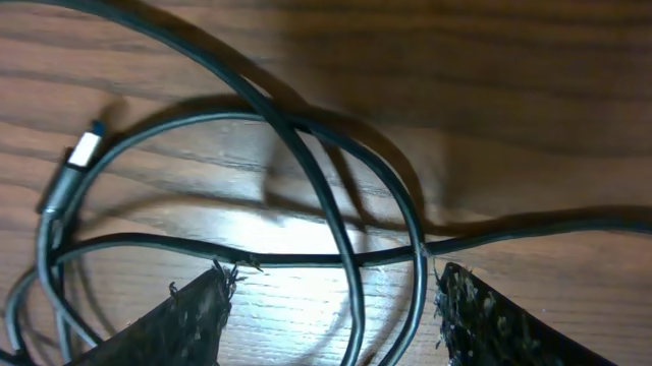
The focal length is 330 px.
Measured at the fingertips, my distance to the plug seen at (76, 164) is 0.099m.
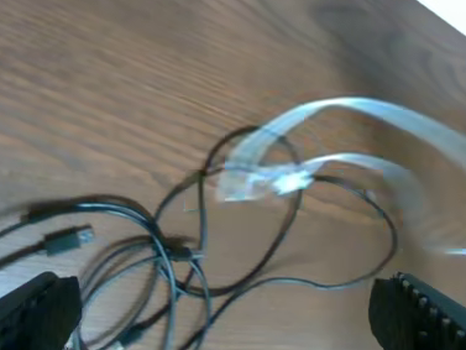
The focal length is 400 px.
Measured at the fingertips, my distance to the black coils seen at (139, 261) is 0.286m.
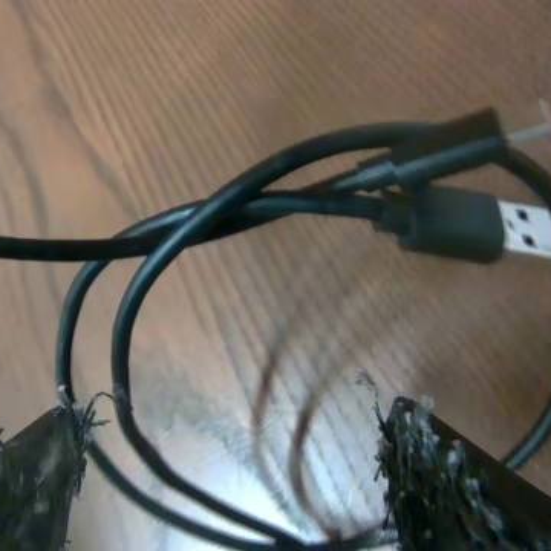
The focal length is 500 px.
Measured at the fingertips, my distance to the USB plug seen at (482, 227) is 0.069m.
